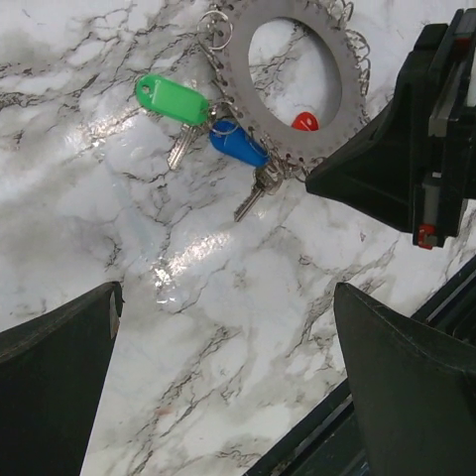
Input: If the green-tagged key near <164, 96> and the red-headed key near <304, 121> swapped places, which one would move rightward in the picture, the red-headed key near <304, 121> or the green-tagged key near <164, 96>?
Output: the green-tagged key
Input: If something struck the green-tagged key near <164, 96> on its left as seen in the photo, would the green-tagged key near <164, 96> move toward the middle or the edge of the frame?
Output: the middle
